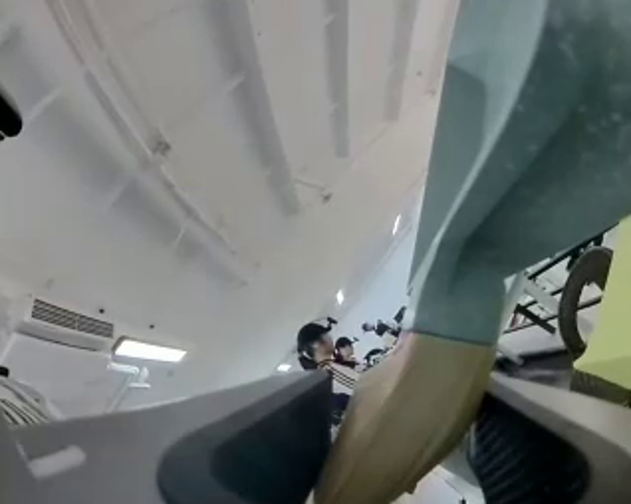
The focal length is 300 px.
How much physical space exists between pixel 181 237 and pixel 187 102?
1458 mm

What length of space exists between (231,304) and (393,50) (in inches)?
194.69

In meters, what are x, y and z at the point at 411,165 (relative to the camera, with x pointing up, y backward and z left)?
(1.650, -5.323, -1.782)

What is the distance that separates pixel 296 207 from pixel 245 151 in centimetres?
161.9

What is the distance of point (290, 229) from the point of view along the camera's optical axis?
5.07m

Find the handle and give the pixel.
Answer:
[387,447]

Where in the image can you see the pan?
[556,110]

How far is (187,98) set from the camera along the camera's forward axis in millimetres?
2519

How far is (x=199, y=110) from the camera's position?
2705mm

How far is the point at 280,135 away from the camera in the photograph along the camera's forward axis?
3.54 metres

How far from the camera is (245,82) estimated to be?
291.4 centimetres

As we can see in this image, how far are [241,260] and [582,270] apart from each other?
410.0 centimetres

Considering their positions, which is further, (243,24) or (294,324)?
(294,324)

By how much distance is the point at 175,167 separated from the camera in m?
2.86

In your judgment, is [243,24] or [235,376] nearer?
[243,24]

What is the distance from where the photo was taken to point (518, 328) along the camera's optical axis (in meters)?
2.10

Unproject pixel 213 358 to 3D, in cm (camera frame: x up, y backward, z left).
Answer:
(-155.6, -447.5, 154.4)

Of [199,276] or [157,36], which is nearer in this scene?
[157,36]

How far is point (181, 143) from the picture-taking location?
9.075ft
